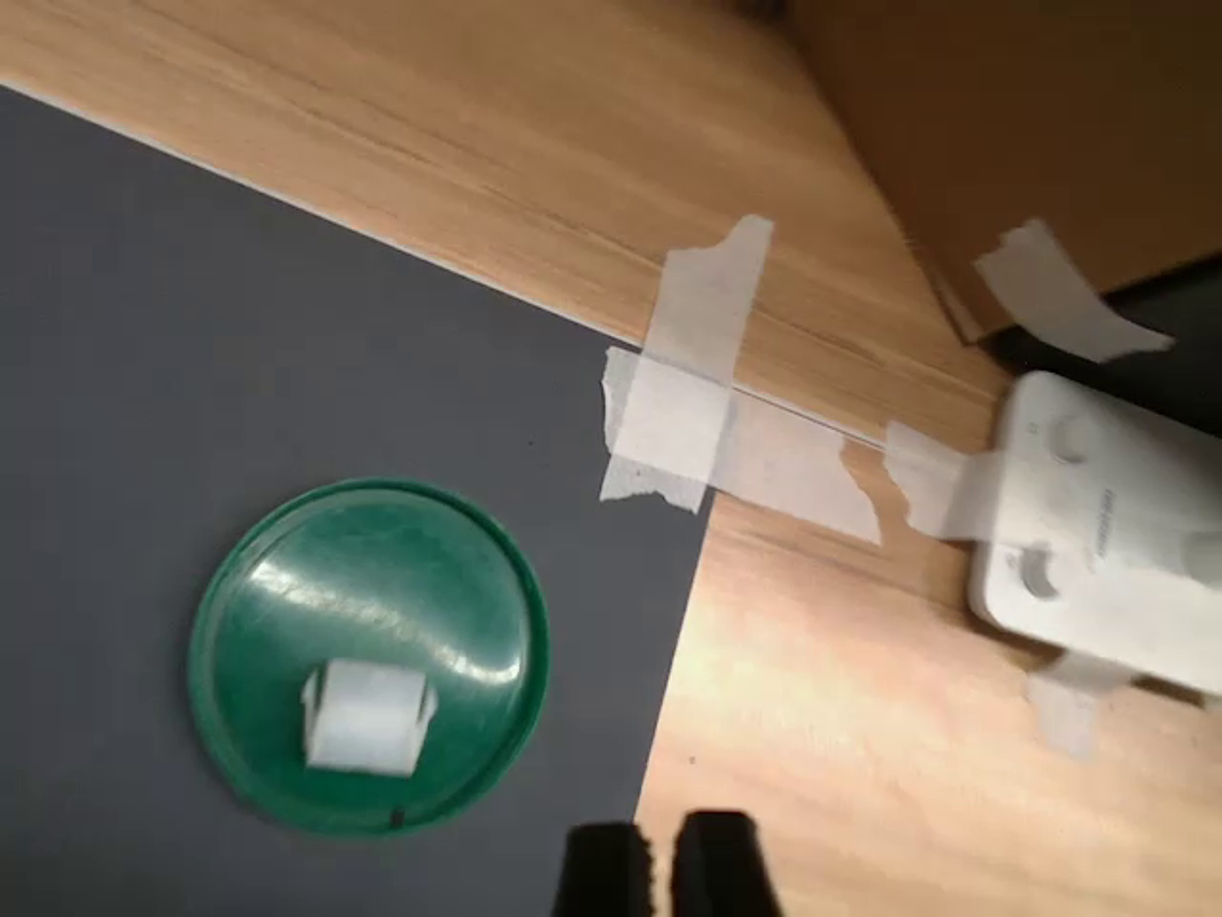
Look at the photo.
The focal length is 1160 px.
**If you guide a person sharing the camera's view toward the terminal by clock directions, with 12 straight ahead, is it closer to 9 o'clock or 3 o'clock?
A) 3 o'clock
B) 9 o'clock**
B

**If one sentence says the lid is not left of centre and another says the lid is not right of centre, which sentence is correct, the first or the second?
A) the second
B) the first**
A

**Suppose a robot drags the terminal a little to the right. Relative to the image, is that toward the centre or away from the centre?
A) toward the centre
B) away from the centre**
A

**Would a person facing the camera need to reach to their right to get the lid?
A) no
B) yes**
B

